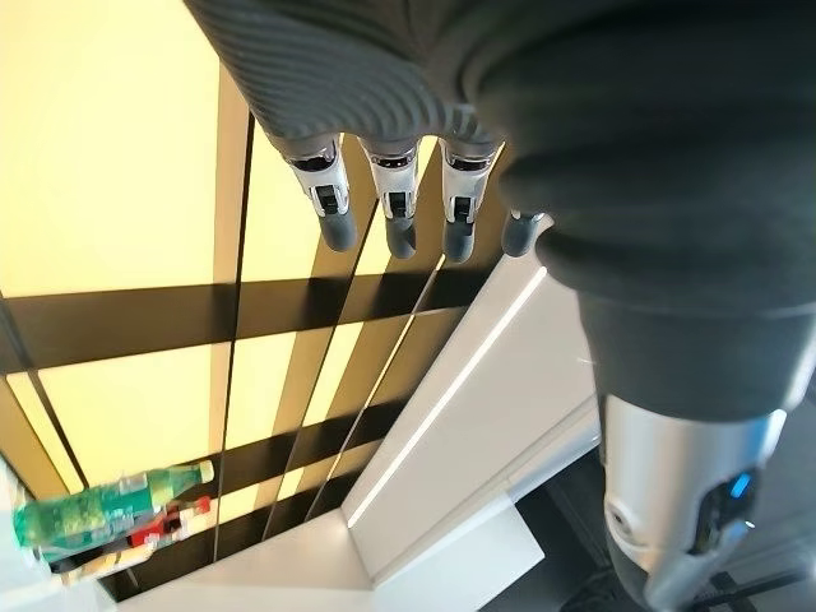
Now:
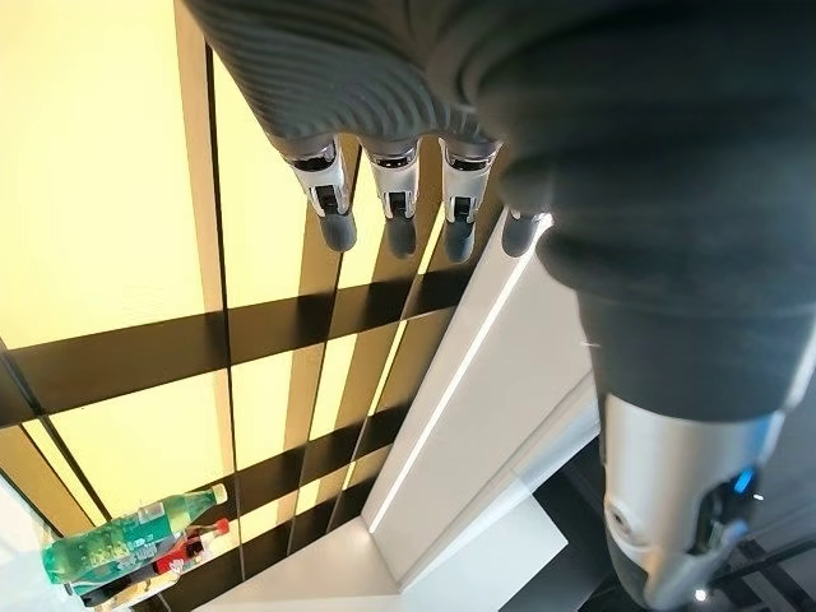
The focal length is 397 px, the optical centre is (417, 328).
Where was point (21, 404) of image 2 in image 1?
[9, 356]
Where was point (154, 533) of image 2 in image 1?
[134, 505]
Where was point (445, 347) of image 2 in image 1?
[451, 347]
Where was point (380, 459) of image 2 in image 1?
[367, 454]
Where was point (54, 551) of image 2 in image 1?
[26, 513]
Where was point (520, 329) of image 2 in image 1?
[533, 337]
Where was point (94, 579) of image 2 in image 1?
[65, 547]
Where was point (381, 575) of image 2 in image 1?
[356, 570]
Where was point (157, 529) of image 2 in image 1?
[137, 501]
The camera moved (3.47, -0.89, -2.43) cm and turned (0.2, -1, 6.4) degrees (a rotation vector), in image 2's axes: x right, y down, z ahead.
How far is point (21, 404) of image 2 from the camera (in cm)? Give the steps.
Same point in image 1: (9, 356)
Lens distortion: small
Corrected for the turn = (9, 356) rotated by (-0.2, 1, -6.4) degrees = (28, 401)
Disparity in x = 28 - 21 = 7 px, too small to triangulate
Depth by eye ≈ 51.7 cm
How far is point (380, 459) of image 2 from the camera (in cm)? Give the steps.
Same point in image 1: (367, 454)
Lens distortion: small
Corrected for the turn = (367, 454) rotated by (-0.2, 1, -6.4) degrees = (388, 460)
Disparity in x = 388 - 380 = 8 px, too small to triangulate
Depth by eye ≈ 140.3 cm
